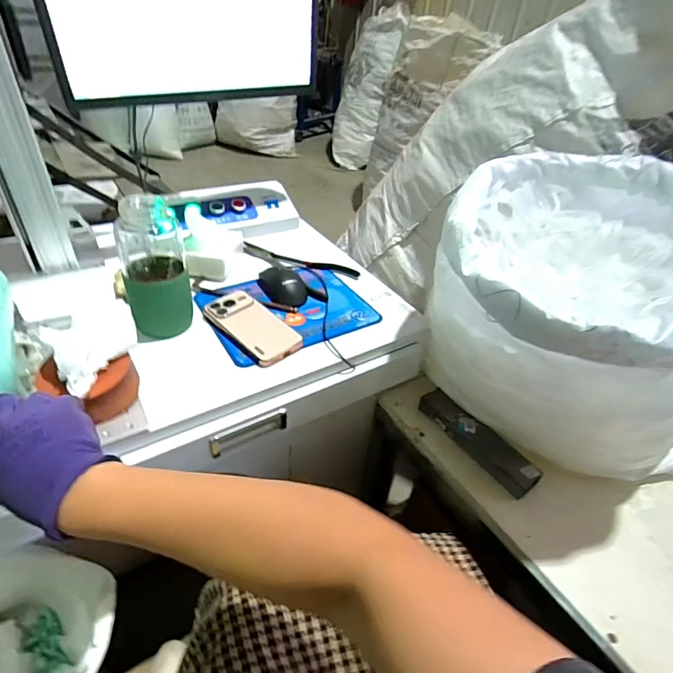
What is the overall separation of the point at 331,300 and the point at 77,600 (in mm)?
676

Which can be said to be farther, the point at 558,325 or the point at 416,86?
the point at 416,86

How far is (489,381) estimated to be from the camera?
571mm

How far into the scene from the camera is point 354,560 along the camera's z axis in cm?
27.1

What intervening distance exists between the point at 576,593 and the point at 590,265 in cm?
40.4

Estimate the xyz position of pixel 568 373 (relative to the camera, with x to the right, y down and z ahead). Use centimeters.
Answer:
(24.7, 4.0, 45.6)

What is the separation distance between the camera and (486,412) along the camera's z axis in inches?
24.66

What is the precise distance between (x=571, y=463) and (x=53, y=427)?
0.632 metres

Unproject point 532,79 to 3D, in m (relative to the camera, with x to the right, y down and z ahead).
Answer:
(0.371, -0.486, 0.809)

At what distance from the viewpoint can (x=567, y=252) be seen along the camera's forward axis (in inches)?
22.78

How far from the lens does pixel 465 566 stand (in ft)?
1.581

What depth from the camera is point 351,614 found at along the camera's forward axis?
0.864 ft

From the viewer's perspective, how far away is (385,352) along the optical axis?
0.656 m

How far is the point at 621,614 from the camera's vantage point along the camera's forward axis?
0.479 metres

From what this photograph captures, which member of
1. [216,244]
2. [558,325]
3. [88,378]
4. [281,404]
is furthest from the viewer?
[216,244]

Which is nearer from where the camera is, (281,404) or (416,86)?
(281,404)

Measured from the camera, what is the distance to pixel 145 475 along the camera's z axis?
1.065ft

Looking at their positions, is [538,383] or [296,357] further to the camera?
[296,357]

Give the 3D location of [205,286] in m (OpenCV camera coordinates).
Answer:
(-0.228, -0.087, 0.740)

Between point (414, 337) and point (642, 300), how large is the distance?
311mm

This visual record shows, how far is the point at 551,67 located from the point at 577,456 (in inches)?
27.37

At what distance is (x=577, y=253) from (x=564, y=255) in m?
0.018

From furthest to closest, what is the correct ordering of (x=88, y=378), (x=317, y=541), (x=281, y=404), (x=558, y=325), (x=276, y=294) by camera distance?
(x=276, y=294), (x=281, y=404), (x=88, y=378), (x=558, y=325), (x=317, y=541)
